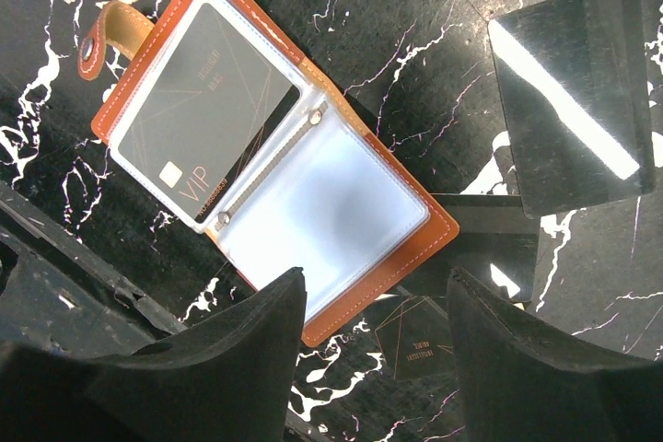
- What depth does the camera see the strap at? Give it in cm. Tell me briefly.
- Maybe 17.3 cm.
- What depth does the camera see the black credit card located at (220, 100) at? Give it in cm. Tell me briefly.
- Maybe 17.3 cm.
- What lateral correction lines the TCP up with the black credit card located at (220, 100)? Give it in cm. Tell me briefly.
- Roughly 6.7 cm to the left.
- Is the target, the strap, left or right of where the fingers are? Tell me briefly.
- Looks like left.
